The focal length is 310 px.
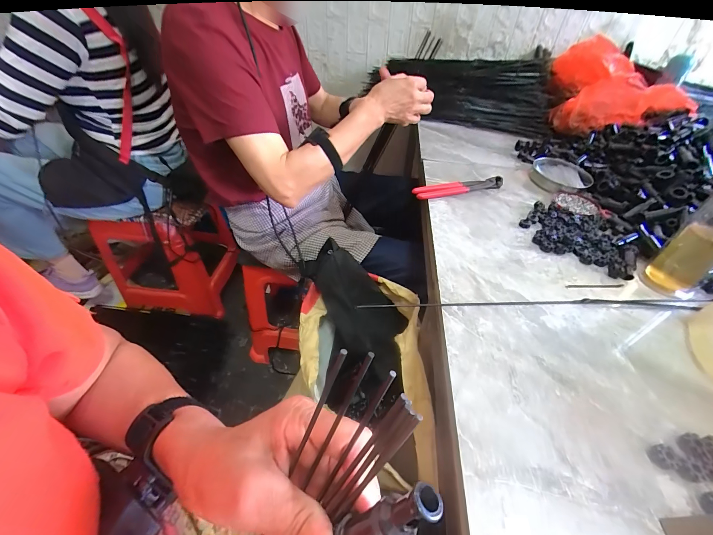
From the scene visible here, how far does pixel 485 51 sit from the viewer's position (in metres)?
1.09

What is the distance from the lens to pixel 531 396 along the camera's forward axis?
31.9 centimetres

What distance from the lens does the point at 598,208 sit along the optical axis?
0.58 metres

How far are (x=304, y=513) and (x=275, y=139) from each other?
532mm

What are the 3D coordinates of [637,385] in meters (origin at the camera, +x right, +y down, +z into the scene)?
(0.309, 0.130, 0.336)

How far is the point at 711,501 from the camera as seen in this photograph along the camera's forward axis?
25.2 cm

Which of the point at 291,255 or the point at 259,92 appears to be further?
the point at 291,255

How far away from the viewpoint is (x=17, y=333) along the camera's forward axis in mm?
185

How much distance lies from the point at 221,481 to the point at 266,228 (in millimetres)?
624

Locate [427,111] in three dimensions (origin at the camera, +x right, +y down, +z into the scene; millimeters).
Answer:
(143, -316, 621)

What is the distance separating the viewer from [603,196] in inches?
23.68

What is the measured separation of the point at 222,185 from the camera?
0.66 metres

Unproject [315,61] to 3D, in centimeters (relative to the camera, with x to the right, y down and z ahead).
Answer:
(-17.5, -87.5, 129.9)

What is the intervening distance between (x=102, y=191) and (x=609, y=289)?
4.034 feet

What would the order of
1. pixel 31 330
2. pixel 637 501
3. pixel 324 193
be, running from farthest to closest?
pixel 324 193 > pixel 637 501 > pixel 31 330

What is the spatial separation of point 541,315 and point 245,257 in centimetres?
70.1

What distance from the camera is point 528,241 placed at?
51.7 centimetres

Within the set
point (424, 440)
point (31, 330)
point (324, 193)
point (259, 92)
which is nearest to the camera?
point (31, 330)

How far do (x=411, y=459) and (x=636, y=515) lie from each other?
288 mm

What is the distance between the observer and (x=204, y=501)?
16.7cm

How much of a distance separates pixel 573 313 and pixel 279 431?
15.84 inches

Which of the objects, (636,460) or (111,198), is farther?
(111,198)

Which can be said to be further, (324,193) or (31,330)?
(324,193)
